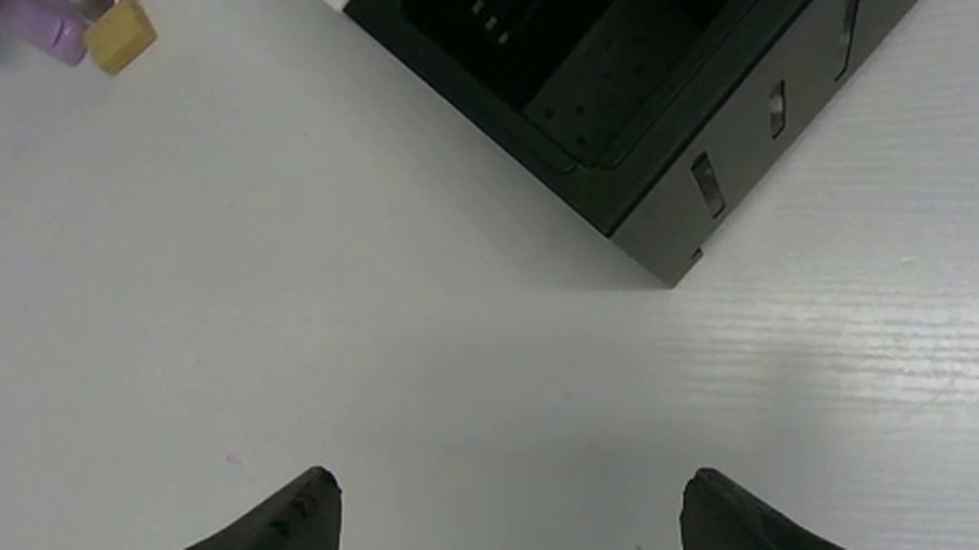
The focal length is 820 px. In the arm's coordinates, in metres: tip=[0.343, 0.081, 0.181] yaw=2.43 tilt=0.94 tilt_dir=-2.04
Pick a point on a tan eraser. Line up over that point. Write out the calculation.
Tan eraser: pixel (123, 32)
Going straight down, the gripper lands at: (665, 441)
Offset right in the picture ≈ -0.264 m
Offset up in the picture ≈ 0.205 m
Picture right, in the arm's axes = (cos(yaw), sin(yaw)) = (cos(2.43), sin(2.43)) = (-0.757, 0.653)
Picture up, in the arm's axes = (-sin(yaw), cos(yaw)) = (-0.653, -0.757)
Move = offset right * picture right + offset up * picture up = -0.264 * (-0.757, 0.653) + 0.205 * (-0.653, -0.757) = (0.066, -0.328) m
New position = tip + move = (0.343, 0.081) + (0.066, -0.328) = (0.409, -0.247) m
Distance to move = sqrt(0.066^2 + (-0.328)^2) = 0.335 m
Lined up to begin with (within 0.02 m)? 0.335 >= 0.02, so no
